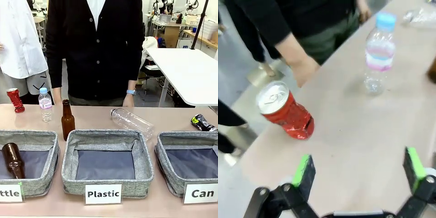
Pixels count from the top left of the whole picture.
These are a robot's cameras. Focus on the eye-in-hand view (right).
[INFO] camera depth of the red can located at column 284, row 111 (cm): 20.7
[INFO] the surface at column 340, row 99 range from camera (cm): 34.4
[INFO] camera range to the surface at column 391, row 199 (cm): 23.8
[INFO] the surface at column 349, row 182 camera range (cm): 26.0
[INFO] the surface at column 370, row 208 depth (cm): 23.4
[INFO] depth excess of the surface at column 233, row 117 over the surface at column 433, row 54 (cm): 64.4
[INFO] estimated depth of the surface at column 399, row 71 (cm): 37.6
